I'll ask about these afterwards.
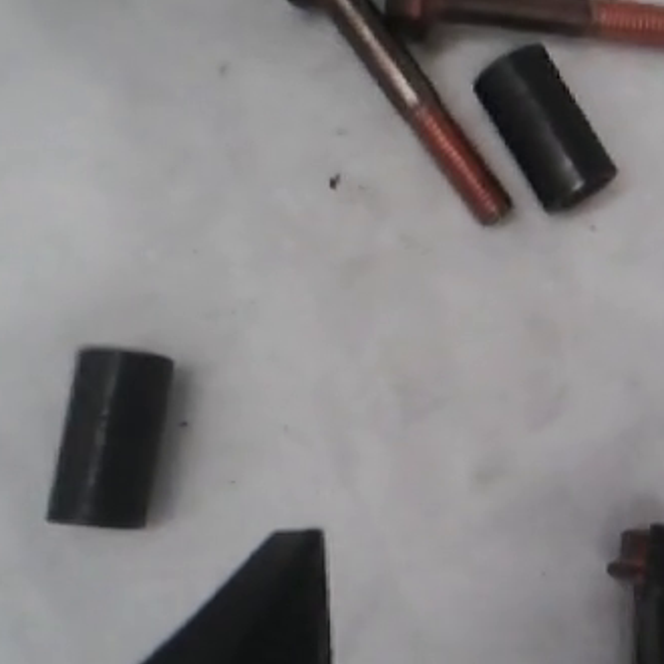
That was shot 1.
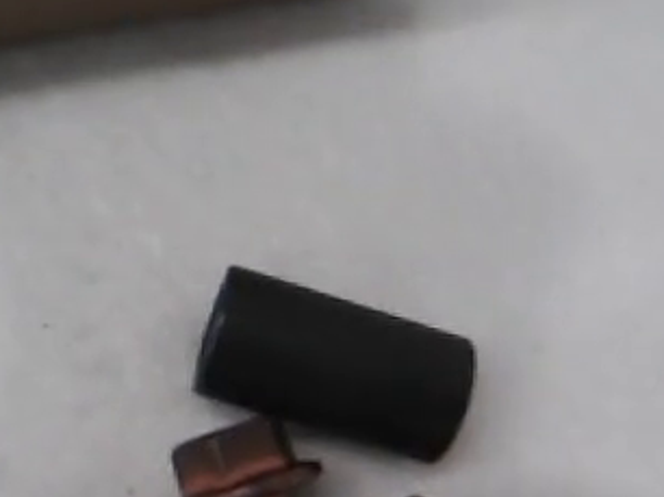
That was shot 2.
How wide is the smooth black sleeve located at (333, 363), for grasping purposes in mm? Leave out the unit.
18
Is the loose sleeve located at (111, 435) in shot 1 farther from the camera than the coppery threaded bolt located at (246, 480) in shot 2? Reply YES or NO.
YES
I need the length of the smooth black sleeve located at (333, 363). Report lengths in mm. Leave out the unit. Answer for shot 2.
36
